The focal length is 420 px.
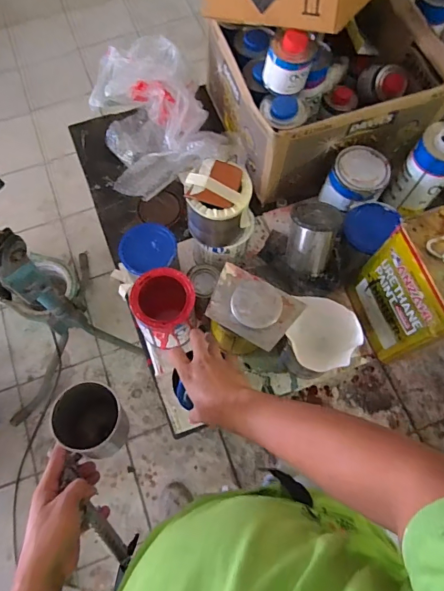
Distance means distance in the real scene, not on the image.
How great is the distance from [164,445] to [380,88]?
3.929ft

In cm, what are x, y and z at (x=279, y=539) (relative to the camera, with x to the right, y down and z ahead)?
(4.6, 19.9, 34.9)

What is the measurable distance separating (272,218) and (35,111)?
169.4 centimetres

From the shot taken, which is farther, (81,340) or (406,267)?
(81,340)

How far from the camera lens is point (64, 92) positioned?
2.05 m

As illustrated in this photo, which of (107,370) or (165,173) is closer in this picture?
(165,173)

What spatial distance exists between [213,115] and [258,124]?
1.032ft

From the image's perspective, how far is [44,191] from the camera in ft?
5.92

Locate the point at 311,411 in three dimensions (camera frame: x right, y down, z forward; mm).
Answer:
(91, 120, 442)

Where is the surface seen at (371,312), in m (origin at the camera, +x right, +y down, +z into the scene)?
(0.259, 0.029, 0.755)

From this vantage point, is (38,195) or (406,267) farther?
(38,195)

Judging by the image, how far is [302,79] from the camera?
0.72m

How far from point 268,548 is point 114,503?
3.893ft

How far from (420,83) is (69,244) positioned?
4.252 feet

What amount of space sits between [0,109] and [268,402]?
219.2 centimetres

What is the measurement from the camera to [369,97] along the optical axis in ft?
3.04

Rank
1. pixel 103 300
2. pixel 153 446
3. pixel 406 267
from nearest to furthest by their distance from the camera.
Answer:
pixel 406 267 → pixel 153 446 → pixel 103 300

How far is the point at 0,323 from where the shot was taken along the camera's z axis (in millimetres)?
1535

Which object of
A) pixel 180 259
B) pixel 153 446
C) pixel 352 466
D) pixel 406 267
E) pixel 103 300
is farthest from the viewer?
pixel 103 300

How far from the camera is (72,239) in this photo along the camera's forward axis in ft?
5.45

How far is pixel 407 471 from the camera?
0.34 m

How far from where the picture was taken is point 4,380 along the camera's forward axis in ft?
4.89

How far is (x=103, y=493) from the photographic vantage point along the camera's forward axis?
4.507 ft
